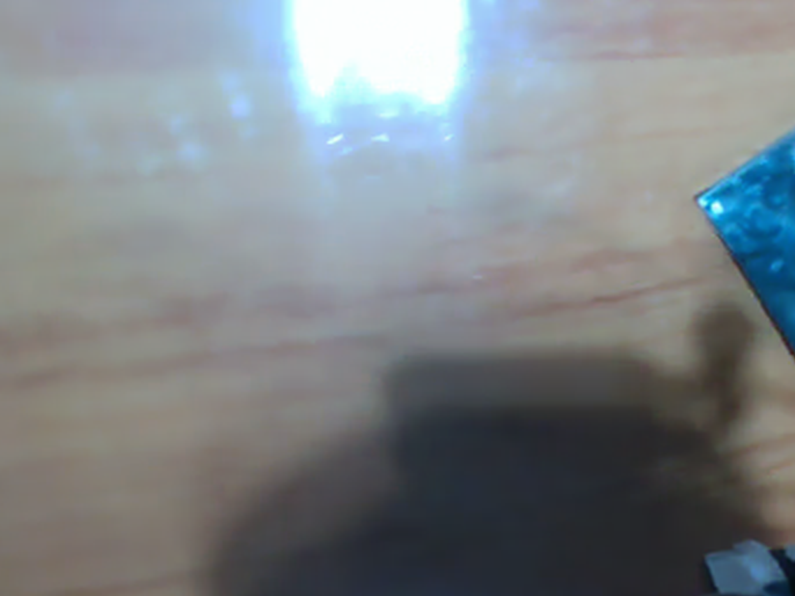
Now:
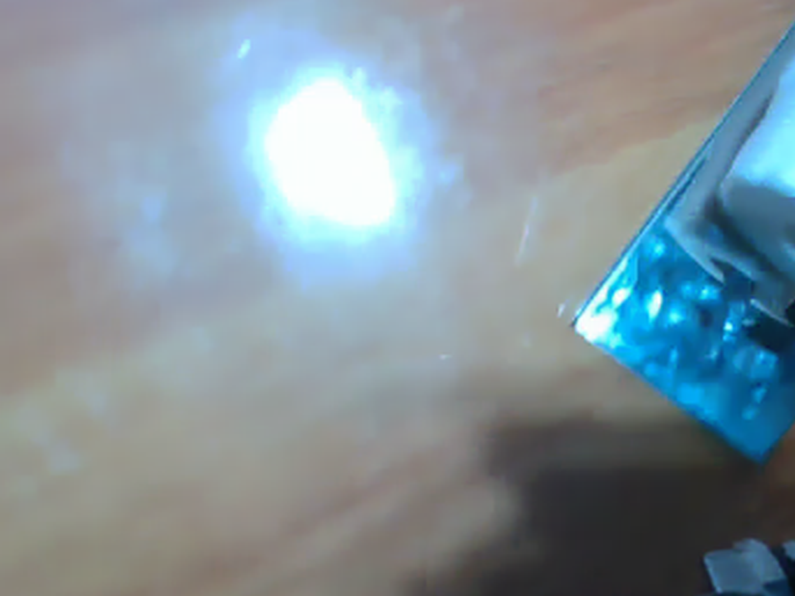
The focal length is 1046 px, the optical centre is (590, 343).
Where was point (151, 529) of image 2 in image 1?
[252, 254]
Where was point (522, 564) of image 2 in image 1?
[575, 404]
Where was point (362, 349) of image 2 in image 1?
[499, 154]
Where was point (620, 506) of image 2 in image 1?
[680, 383]
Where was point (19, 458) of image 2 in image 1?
[152, 143]
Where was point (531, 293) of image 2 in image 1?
[669, 157]
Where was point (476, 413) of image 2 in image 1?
[581, 251]
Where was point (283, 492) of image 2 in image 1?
[383, 262]
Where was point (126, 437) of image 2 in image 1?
[256, 159]
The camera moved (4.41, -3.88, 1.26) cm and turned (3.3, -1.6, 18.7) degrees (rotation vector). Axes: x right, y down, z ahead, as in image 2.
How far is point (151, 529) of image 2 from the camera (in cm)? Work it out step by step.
In image 1: (252, 254)
Lens distortion: small
With the camera's turn undone = (252, 254) rotated by (-3.3, 1.6, -18.7) degrees = (283, 421)
Disparity in x = 283 - 151 = 132 px
Pixels from centre = 283 - 590 = -307 px
Depth = (focal length · move right - pixels from centre · move ahead) / disparity = (1046 · 4.41 - (-307) · 1.26) / 132 = (4612.86 - (-386.82)) / 132 = 4999.68 / 132 = 37.9 cm
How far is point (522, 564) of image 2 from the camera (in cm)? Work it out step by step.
In image 1: (575, 404)
Lens distortion: small
With the camera's turn undone = (575, 404) rotated by (-3.3, 1.6, -18.7) degrees = (634, 461)
Disparity in x = 634 - 522 = 112 px
Pixels from centre = 634 - 590 = 44 px
Depth = (focal length · move right - pixels from centre · move ahead) / disparity = (1046 · 4.41 - 44 · 1.26) / 112 = (4612.86 - 55.44) / 112 = 4557.42 / 112 = 40.7 cm
